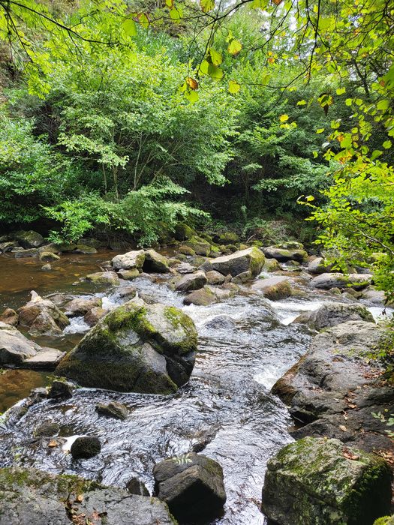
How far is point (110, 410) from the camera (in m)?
3.434
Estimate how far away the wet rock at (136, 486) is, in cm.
270.0
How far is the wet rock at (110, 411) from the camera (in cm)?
348.8
